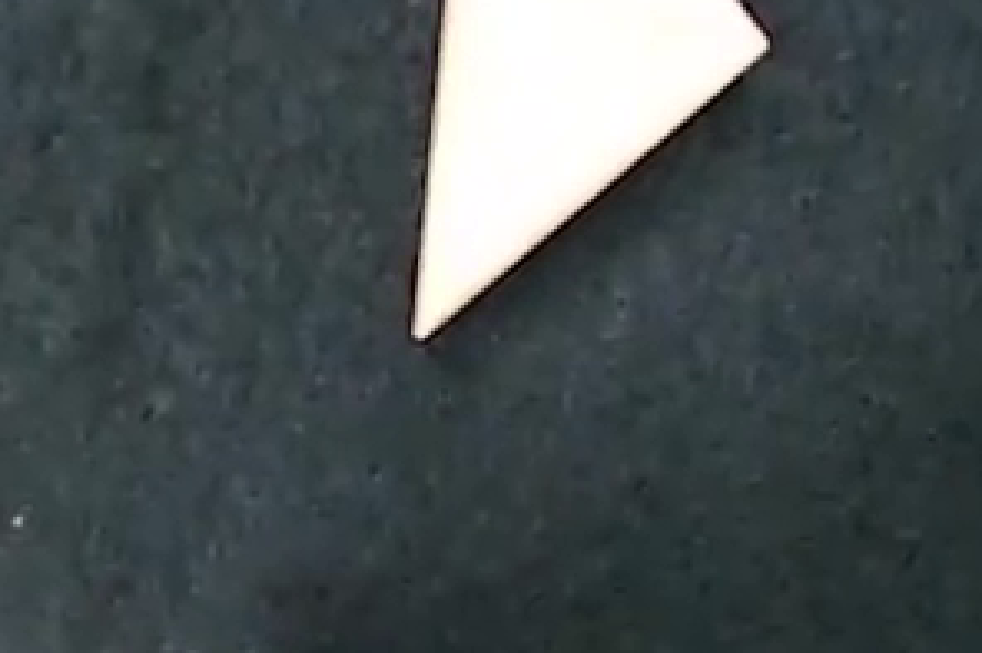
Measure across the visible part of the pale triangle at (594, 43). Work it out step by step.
Real size ≈ 2.5 cm
Endpoints: (440, 30), (761, 59)
Apparent size = √((761 - 440)² + (59 - 30)²) = 322 px
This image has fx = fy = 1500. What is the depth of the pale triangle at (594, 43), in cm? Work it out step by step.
Depth = focal length · real size / apparent size = 1500 · 2.5 / 322 = 11.6 cm
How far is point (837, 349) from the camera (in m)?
0.128
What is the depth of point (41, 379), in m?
0.126
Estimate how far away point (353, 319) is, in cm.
12.6
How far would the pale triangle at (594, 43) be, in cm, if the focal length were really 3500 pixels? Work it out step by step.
Depth = focal length · real size / apparent size = 3500 · 2.5 / 322 = 27.2 cm
